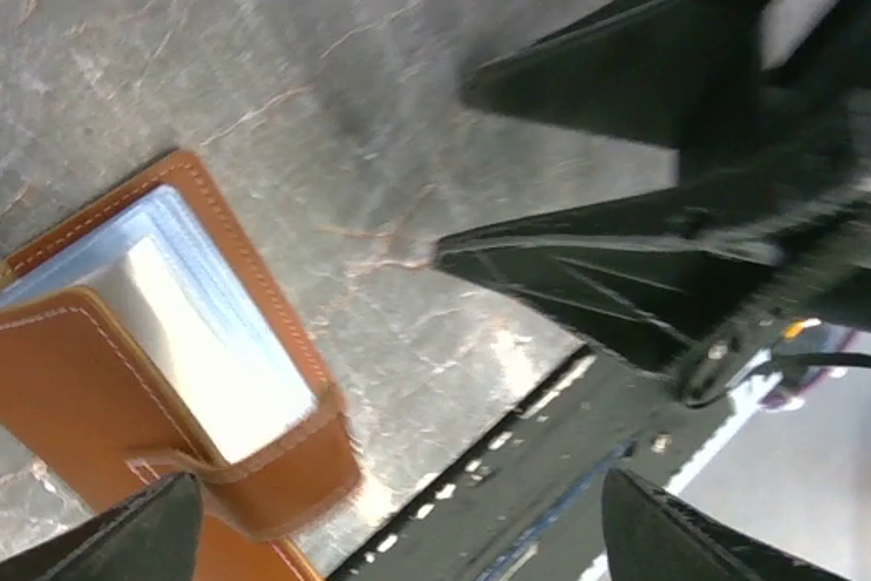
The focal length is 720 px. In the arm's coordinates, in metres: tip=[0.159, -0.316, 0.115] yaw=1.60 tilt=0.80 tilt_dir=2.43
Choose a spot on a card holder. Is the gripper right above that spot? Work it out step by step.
Card holder: pixel (47, 361)
Going straight down, the gripper lands at: (218, 370)
Error right in the picture: about -0.053 m
Error up in the picture: about 0.022 m
Picture right, in the arm's axes = (cos(yaw), sin(yaw)) = (cos(1.60), sin(1.60)) = (-0.029, 1.000)
Picture up, in the arm's axes = (-sin(yaw), cos(yaw)) = (-1.000, -0.029)
Move = error right * picture right + error up * picture up = -0.053 * (-0.029, 1.000) + 0.022 * (-1.000, -0.029) = (-0.020, -0.054) m
New position = tip + move = (0.159, -0.316) + (-0.020, -0.054) = (0.139, -0.370) m
Distance to move = sqrt((-0.020)^2 + (-0.054)^2) = 0.058 m
Lined up (within 0.02 m)? 0.058 >= 0.02, so no
